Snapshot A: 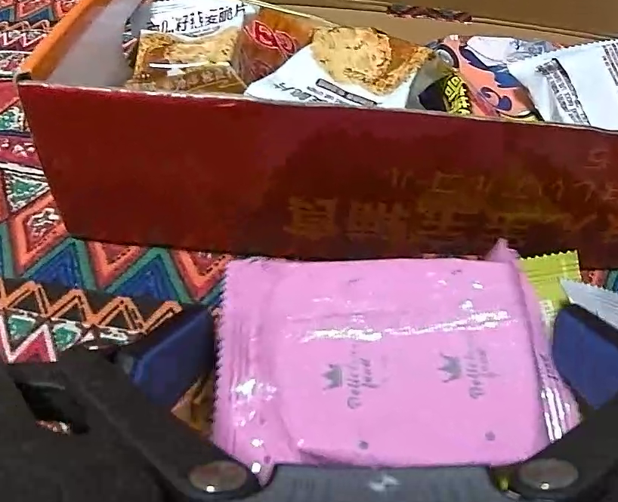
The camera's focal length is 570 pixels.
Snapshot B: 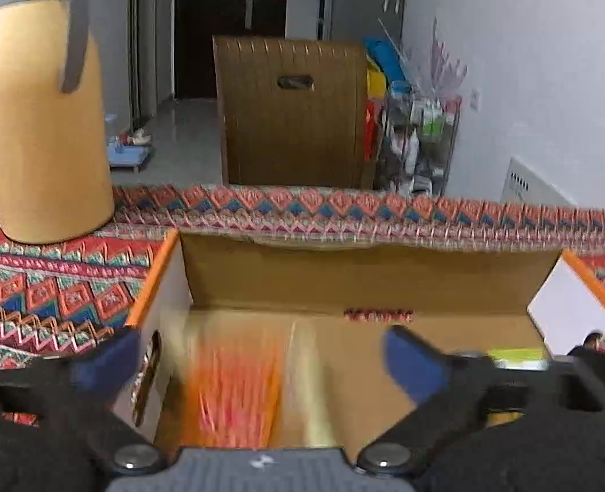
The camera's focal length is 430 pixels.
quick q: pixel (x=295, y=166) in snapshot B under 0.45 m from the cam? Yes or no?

No

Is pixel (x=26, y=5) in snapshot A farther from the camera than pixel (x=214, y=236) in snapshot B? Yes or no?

Yes

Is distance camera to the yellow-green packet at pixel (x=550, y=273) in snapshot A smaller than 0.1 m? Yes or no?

No

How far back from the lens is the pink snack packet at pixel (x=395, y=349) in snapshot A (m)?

0.135

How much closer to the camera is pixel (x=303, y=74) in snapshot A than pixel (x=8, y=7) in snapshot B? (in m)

0.078

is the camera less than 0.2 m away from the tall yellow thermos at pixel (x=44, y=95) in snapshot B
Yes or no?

No

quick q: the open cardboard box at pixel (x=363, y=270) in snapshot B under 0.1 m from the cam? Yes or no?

No

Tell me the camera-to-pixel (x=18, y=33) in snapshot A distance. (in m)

0.319

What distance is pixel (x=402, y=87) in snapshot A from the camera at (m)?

0.202

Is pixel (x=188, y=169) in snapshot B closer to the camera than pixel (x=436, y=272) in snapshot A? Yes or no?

No

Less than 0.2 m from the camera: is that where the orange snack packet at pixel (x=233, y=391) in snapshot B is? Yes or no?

No

